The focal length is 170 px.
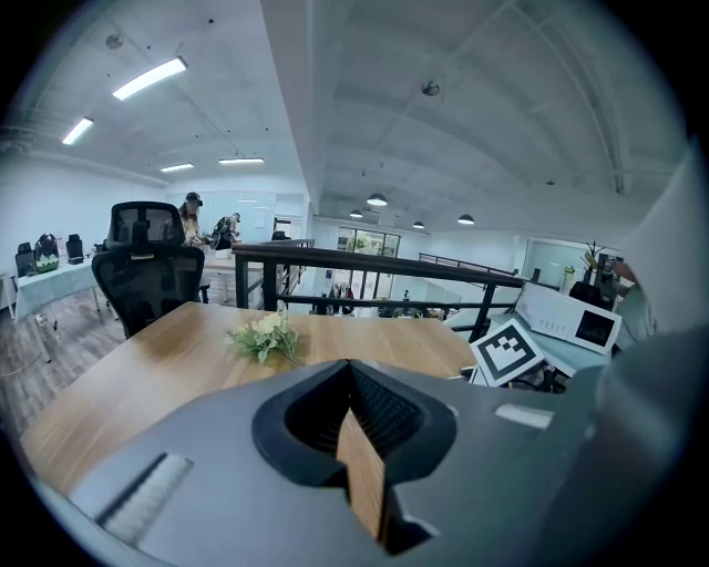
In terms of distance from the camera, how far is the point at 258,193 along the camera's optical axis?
172.76 inches

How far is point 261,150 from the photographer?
3607 mm

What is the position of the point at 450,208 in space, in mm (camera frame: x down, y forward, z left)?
(-2964, 5921, -4031)

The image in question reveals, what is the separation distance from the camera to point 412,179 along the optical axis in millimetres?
4750

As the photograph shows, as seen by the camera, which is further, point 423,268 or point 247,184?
point 247,184

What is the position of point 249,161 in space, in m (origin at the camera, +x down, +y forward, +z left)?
(-2.955, 3.200, 2.486)

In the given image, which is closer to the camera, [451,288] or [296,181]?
[296,181]

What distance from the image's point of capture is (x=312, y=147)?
1.798m

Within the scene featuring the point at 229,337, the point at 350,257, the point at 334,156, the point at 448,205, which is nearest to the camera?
the point at 229,337

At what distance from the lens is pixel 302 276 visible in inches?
148.45

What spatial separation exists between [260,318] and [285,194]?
205.55 inches

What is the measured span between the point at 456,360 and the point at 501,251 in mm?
6246

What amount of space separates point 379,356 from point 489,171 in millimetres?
5397

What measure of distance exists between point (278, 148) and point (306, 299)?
4999 millimetres

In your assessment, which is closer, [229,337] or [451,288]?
[229,337]

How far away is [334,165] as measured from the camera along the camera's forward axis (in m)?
4.562

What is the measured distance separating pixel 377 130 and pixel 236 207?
445.2 centimetres

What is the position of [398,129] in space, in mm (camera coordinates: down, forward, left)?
(-3162, 2681, -972)

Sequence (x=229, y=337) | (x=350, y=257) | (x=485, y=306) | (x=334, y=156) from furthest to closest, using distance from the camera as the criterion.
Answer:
(x=334, y=156)
(x=485, y=306)
(x=350, y=257)
(x=229, y=337)

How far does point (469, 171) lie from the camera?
347.9 centimetres

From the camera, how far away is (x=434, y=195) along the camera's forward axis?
17.701 ft

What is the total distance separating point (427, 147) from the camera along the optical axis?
3.090m

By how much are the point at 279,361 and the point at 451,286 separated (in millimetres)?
7205
